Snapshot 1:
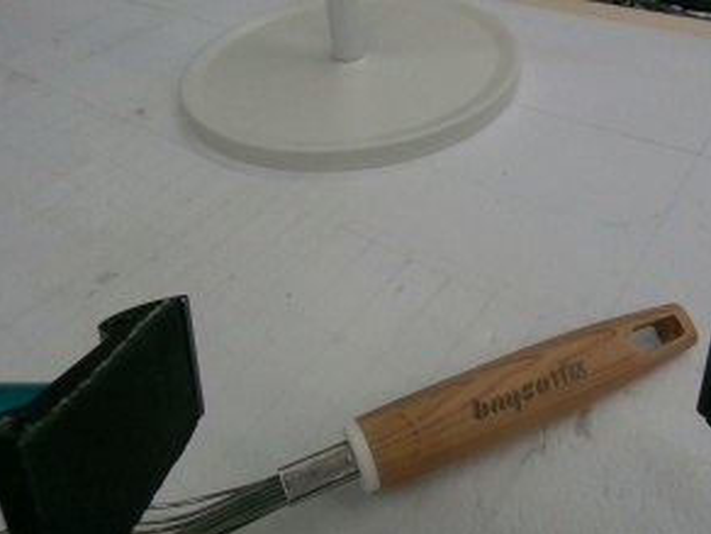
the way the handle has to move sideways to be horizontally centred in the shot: left.
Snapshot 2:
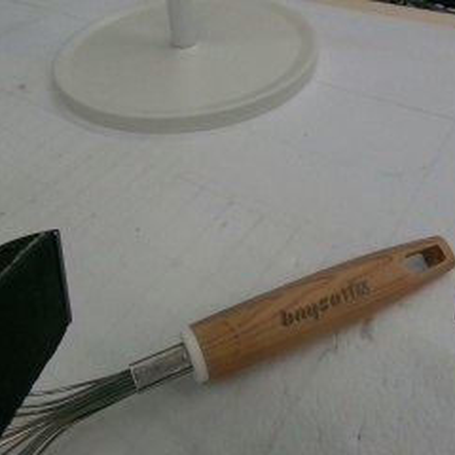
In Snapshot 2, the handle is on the right.
